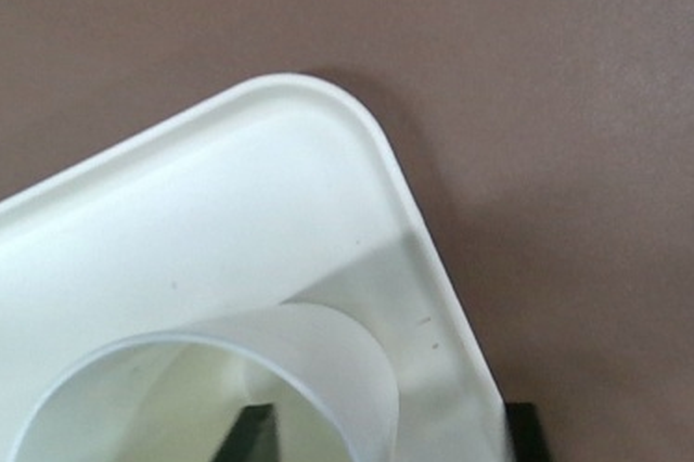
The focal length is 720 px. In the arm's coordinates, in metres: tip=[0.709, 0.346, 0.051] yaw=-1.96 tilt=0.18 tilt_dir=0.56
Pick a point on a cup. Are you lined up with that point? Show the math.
Cup: pixel (320, 357)
Where the gripper would land: (387, 436)
Offset right in the image ~ -0.014 m
Offset up in the image ~ 0.019 m
Image right, in the arm's axes = (cos(yaw), sin(yaw)) = (cos(-1.96), sin(-1.96)) = (-0.379, -0.925)
Image up, in the arm's axes = (-sin(yaw), cos(yaw)) = (0.925, -0.379)
Move = offset right * image right + offset up * image up = -0.014 * (-0.379, -0.925) + 0.019 * (0.925, -0.379) = (0.023, 0.006) m
New position = tip + move = (0.709, 0.346) + (0.023, 0.006) = (0.732, 0.352) m
Length of the move = sqrt(0.023**2 + 0.006**2) = 0.024 m
Lined up (within 0.02 m)? 0.024 >= 0.02, so no
